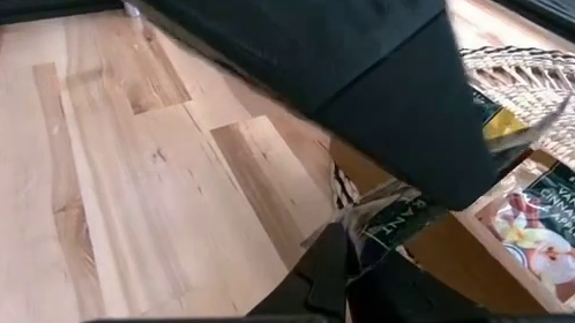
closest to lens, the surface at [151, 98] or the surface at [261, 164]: the surface at [261, 164]
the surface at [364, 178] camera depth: 22.2 cm
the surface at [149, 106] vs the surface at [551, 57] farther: the surface at [551, 57]
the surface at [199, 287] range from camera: 19.1 cm
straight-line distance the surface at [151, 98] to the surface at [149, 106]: 1.0 cm
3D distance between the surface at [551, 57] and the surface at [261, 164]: 31.6 cm
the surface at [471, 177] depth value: 6.6 cm
